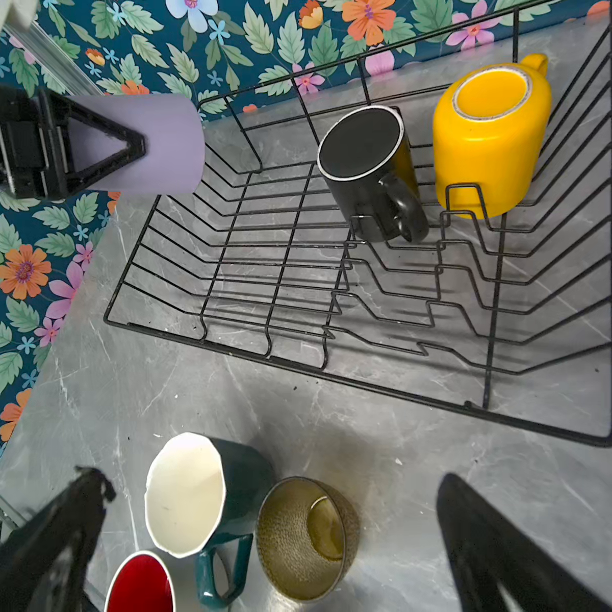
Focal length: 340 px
### To reach the black mug at pixel (362,151), which way would the dish rack at pixel (475,322) need to slide across the image, right or left?
(1) right
(2) left
2

### With the gripper held fixed, is a leftward move what the yellow mug at pixel (495,107) needs to line up with it?
(1) No
(2) Yes
2

### To head to the dish rack at pixel (475,322), should the black mug at pixel (362,151) move down or up in the image?
(1) up
(2) down
2

### On the screen, which way vertically is the yellow mug at pixel (495,107) from the dish rack at pixel (475,322)? Up or down?
(1) up
(2) down
1

